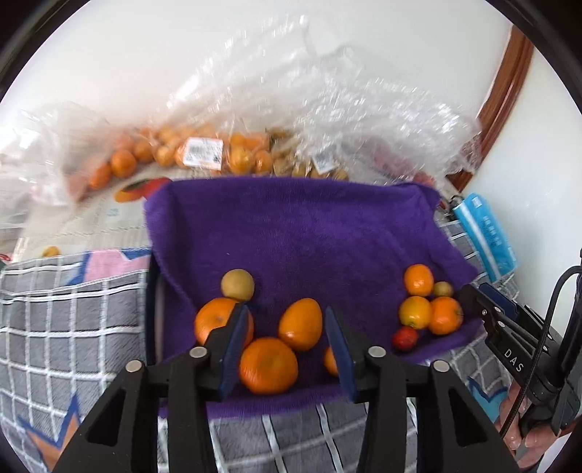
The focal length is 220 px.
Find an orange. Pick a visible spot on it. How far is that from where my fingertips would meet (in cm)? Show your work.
Where the fingertips would meet: at (287, 311), depth ≈ 13.1 cm
Orange: at (302, 321), depth ≈ 15.5 cm
Ahead = object depth - fingertip depth = 15.5 - 13.1 = 2.4 cm
Right of the fingertips ≈ 1.1 cm
Down from the fingertips ≈ 1.4 cm
Distance = √(ahead² + right² + down²) = √(2.4² + 1.1² + 1.4²) = 3.0 cm
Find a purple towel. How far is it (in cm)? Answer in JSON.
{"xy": [338, 243], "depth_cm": 23.4}
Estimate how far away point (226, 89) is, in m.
0.22
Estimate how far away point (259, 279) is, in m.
0.19
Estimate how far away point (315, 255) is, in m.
0.22
